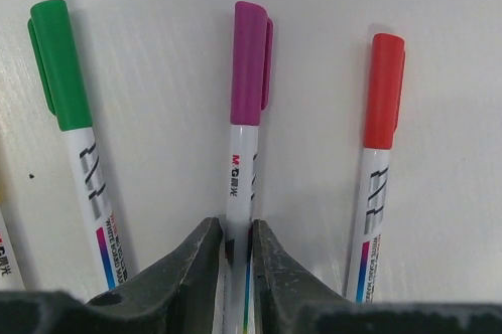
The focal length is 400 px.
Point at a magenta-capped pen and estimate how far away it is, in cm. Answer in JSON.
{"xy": [243, 163], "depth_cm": 14.2}
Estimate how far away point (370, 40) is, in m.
0.150
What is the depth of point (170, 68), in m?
0.142
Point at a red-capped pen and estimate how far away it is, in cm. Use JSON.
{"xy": [375, 178], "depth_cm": 15.2}
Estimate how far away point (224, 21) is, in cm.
14.2
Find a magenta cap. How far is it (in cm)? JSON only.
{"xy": [251, 62], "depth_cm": 13.7}
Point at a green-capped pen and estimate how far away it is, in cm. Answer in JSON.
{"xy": [82, 163], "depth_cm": 13.7}
